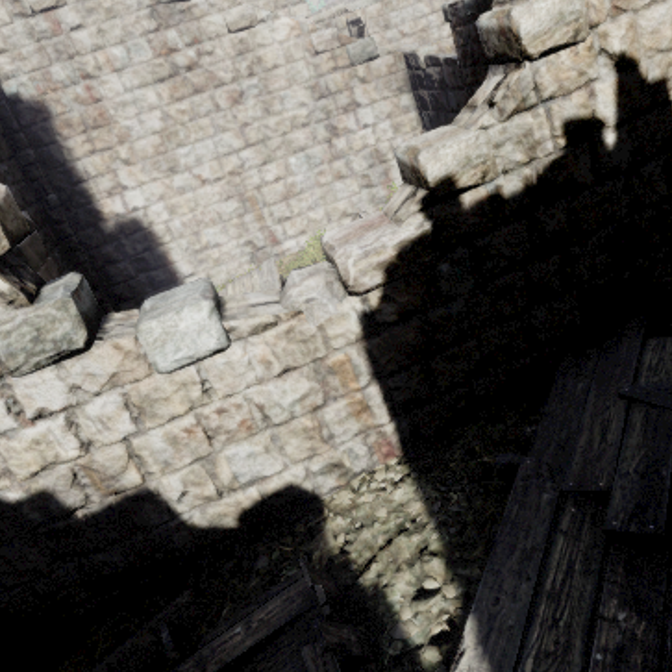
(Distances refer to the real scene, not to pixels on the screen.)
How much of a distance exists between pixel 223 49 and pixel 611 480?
12.0m

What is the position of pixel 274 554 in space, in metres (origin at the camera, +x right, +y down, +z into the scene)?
(-0.56, 2.03, 5.77)

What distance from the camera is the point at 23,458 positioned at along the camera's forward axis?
5331 mm

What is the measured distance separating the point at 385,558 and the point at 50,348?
3.28m

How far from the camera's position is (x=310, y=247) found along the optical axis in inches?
533

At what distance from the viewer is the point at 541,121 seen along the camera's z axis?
528cm

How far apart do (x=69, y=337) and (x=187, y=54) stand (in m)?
9.84

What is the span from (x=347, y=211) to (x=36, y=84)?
23.8 ft

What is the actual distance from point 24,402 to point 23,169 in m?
9.22

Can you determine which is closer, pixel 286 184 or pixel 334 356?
pixel 334 356

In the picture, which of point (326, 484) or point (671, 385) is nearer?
point (671, 385)

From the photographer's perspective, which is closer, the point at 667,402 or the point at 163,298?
the point at 667,402

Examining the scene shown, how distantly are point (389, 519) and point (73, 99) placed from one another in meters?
11.4

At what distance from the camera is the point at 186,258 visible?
46.5 ft

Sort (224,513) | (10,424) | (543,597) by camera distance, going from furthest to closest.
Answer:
(224,513), (10,424), (543,597)

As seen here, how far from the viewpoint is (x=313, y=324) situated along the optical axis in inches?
214

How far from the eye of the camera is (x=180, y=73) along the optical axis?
12705 mm

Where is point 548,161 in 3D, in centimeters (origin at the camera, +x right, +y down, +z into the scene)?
(203, -166, 544)

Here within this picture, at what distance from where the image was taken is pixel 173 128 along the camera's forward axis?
13067 millimetres

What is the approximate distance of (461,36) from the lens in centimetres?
958

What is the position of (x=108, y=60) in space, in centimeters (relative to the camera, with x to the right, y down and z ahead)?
(-479, -585, 1236)

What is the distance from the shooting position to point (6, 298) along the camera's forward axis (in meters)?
4.84

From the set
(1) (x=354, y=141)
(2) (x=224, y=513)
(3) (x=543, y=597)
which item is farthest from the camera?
(1) (x=354, y=141)
